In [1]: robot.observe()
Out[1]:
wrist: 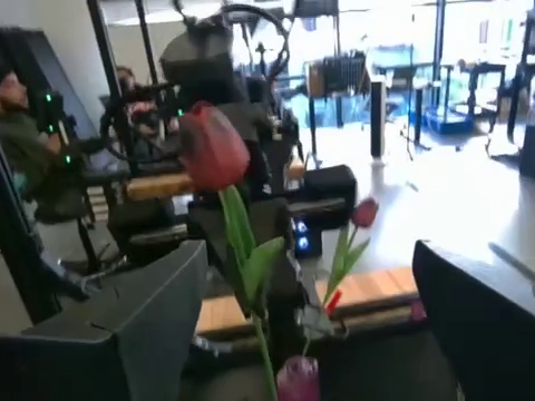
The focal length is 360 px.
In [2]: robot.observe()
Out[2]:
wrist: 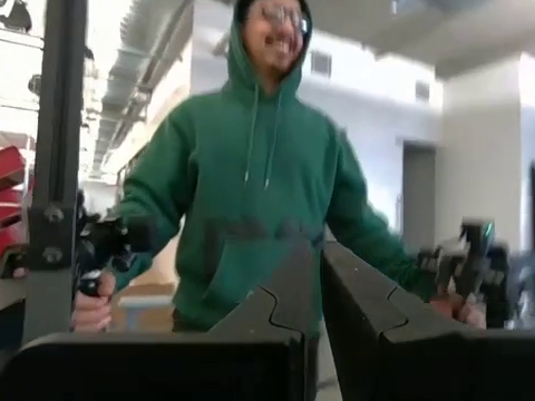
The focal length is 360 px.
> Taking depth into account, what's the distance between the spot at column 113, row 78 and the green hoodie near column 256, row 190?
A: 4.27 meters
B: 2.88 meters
A: 4.27 meters
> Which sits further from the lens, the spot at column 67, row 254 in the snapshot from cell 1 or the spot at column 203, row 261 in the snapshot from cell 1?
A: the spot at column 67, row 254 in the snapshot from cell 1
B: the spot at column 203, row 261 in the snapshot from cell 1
A: the spot at column 67, row 254 in the snapshot from cell 1
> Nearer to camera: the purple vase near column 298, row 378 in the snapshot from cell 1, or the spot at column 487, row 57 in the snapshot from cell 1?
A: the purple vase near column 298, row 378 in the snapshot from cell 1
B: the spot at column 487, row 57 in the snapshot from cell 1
A: the purple vase near column 298, row 378 in the snapshot from cell 1
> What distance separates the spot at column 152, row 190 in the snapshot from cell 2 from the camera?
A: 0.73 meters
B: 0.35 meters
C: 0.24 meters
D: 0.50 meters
A: 0.73 meters
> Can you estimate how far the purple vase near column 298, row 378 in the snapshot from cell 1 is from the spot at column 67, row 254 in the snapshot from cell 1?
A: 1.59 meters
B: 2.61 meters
B: 2.61 meters
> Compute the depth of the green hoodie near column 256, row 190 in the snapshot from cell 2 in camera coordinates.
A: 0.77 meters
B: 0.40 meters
A: 0.77 meters
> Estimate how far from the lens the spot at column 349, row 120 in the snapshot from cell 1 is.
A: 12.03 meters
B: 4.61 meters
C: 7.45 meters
B: 4.61 meters
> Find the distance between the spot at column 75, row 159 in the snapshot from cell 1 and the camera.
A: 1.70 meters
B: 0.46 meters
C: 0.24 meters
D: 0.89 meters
A: 1.70 meters
